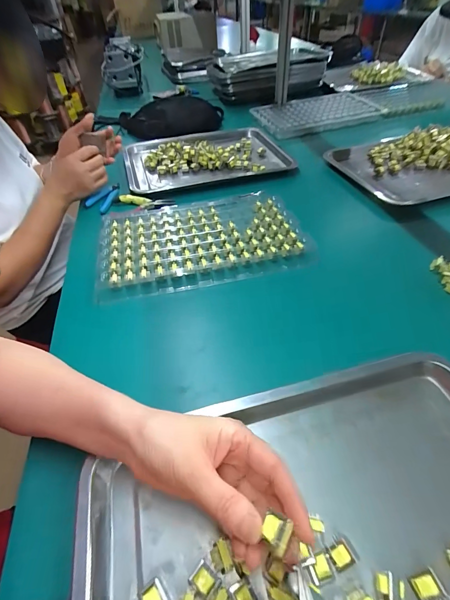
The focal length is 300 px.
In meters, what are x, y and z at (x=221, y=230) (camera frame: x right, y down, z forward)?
(-0.006, -0.117, 0.513)

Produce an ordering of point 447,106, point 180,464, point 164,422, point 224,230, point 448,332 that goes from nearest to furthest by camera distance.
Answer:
point 180,464
point 164,422
point 448,332
point 224,230
point 447,106

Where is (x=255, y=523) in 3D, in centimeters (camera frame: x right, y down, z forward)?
(1.8, 13.4, 18.3)

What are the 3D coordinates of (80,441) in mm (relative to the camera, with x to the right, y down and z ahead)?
(-125, 122, 262)

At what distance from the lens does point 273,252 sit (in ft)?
1.56

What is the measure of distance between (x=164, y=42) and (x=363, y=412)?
6.625ft

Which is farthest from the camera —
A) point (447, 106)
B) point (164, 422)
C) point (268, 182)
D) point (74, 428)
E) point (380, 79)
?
point (380, 79)

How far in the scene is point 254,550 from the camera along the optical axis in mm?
182

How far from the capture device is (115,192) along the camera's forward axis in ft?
2.10

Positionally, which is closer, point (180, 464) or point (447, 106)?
point (180, 464)

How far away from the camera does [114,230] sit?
1.720 feet

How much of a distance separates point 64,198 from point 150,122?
0.44 m

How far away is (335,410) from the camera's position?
0.31 m

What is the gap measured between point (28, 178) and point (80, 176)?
149 mm

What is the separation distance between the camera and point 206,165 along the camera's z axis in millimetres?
711

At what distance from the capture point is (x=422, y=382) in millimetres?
322

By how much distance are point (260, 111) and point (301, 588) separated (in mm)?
1038

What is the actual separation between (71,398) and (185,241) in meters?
0.31

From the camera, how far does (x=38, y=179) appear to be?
2.231 ft

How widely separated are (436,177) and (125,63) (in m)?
1.16

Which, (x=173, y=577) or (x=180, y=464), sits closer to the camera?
(x=180, y=464)

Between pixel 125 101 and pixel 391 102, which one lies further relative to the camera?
pixel 125 101

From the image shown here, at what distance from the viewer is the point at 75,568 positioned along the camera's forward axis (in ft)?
0.76
